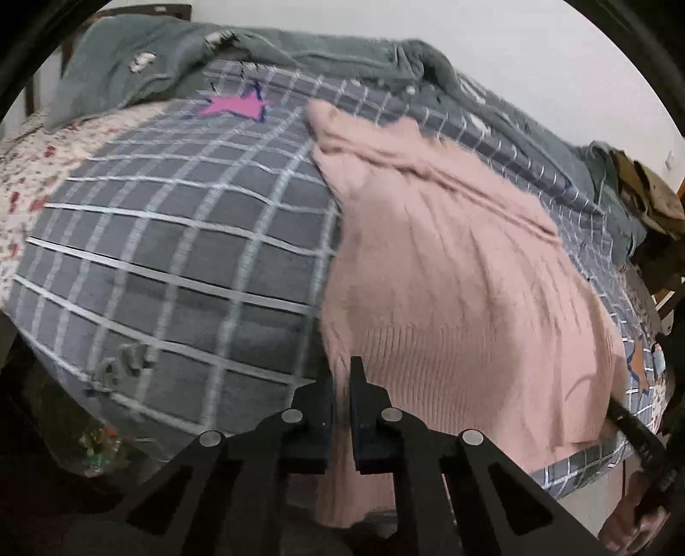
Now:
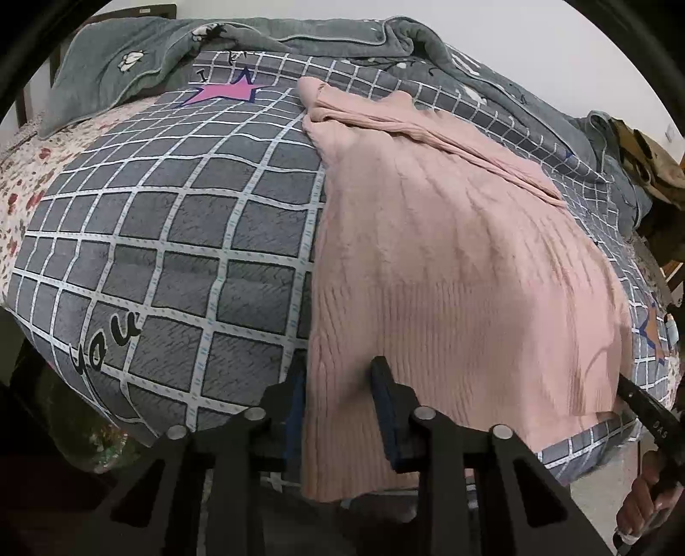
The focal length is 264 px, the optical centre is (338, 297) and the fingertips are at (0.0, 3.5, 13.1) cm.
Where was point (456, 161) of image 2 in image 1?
[458, 200]
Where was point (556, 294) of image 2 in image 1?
[542, 335]
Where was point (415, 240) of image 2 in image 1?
[416, 289]
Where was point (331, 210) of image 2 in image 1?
[339, 256]
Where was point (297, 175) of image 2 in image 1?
[308, 216]
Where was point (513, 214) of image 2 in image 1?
[510, 256]
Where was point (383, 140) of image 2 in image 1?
[390, 176]
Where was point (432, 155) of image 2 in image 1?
[436, 193]
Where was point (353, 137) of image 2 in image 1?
[361, 173]
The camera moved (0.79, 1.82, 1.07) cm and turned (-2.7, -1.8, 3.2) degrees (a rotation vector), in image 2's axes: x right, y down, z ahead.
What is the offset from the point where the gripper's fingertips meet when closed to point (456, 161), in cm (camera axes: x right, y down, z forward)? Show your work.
Match in image 1: (458, 200)
Lens distortion: too large to triangulate
Depth ≈ 21.8 cm
Right of the camera ≈ 11.7 cm
Down from the camera ≈ -13.5 cm
Offset = (right, down, depth) - fingertips = (11.7, -13.5, 21.8) - (0.0, 3.5, 13.1) = (11.7, -17.0, 8.7) cm
Is that point where the fingertips would close? no
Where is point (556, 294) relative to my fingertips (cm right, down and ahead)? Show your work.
Match in image 1: (542, 335)
Lens distortion: too large to triangulate
Depth ≈ 14.1 cm
Right of the camera ≈ 15.6 cm
Down from the camera ≈ -0.2 cm
Offset = (right, down, depth) - fingertips = (15.6, -0.2, 14.1) - (0.0, 3.5, 13.1) = (15.6, -3.7, 1.0) cm
Is that point where the fingertips would close? no
